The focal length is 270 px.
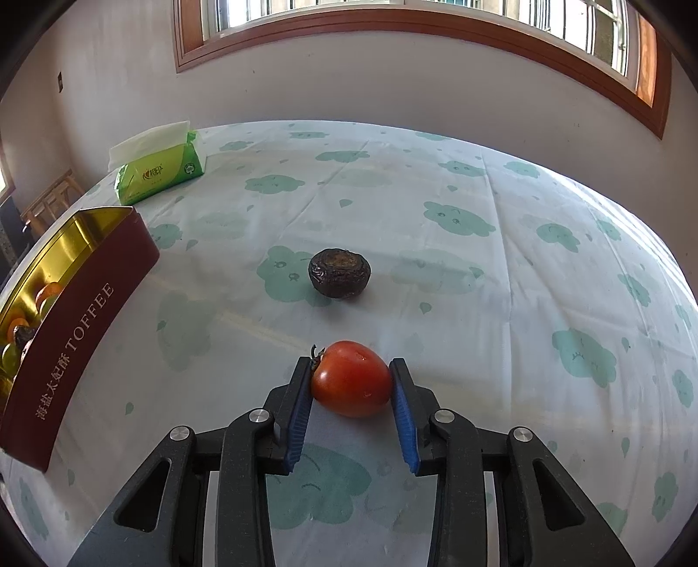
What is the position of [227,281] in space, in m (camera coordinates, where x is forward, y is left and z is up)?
(0.170, 0.083, 0.009)

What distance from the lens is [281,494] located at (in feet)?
0.297

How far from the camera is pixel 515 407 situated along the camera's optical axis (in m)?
0.112

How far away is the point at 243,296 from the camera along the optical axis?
0.531ft

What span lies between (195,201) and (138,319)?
0.529 feet

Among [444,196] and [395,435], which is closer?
[395,435]

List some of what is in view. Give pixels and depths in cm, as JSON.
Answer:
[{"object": "dark wrinkled fruit", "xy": [340, 272], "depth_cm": 14.7}, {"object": "red tomato", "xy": [351, 378], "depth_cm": 10.0}]

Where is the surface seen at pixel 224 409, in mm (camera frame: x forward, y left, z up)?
(115, 63, -57)

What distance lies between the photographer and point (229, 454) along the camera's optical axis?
0.188ft

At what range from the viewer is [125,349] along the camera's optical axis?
133 mm

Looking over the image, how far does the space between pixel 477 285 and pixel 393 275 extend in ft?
0.192

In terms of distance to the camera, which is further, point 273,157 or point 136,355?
point 273,157

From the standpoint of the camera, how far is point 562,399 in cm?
11.0

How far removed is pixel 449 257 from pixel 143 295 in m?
0.235

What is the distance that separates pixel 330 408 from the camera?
0.340ft

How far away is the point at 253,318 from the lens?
0.495 feet

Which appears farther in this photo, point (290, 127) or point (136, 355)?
point (290, 127)

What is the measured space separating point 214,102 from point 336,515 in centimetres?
106.3
